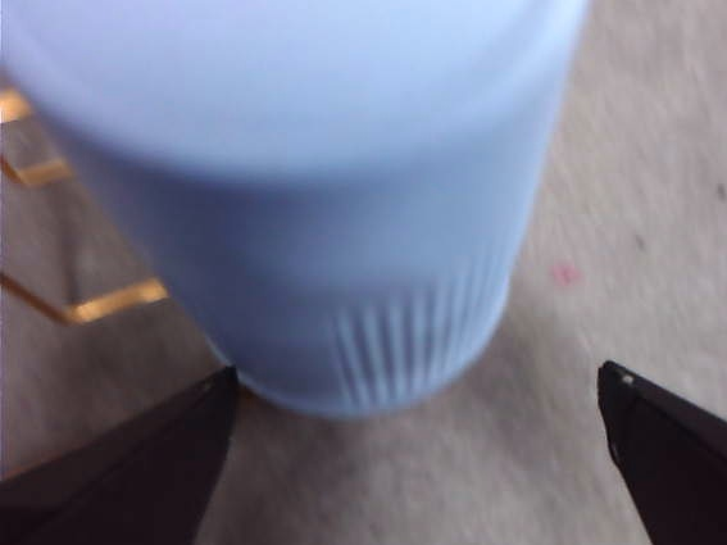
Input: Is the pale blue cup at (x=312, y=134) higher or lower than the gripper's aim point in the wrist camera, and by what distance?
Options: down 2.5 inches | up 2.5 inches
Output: up 2.5 inches
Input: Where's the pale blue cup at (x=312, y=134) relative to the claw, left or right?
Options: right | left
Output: left
